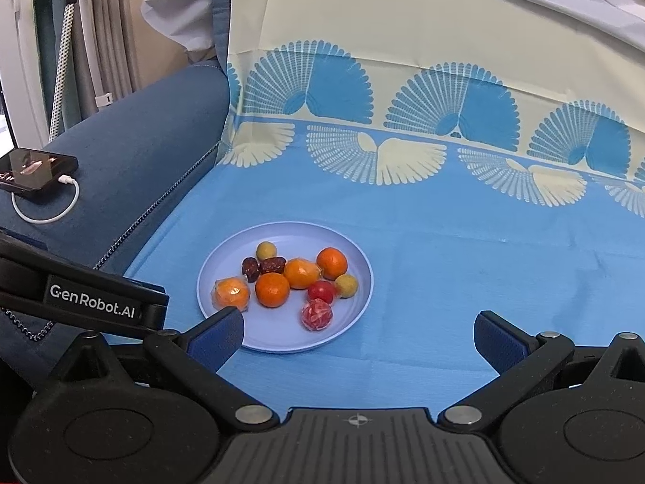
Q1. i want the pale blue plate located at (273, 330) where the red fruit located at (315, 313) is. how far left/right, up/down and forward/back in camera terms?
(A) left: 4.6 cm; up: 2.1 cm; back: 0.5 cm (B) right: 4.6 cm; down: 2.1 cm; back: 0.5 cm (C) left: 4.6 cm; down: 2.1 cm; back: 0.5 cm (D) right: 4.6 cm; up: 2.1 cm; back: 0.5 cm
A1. (D) right: 4.6 cm; up: 2.1 cm; back: 0.5 cm

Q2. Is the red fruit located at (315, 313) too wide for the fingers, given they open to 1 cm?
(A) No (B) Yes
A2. (B) Yes

